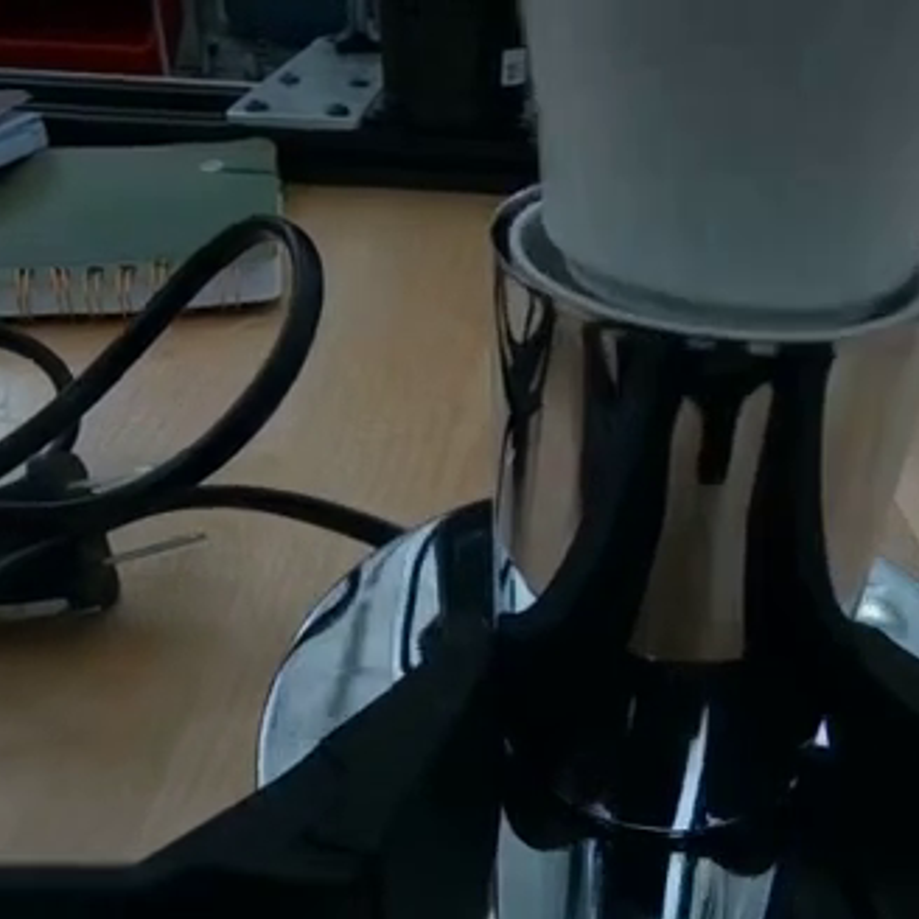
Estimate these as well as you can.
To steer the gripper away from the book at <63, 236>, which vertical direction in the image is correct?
down
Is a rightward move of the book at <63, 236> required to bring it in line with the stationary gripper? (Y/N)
Y
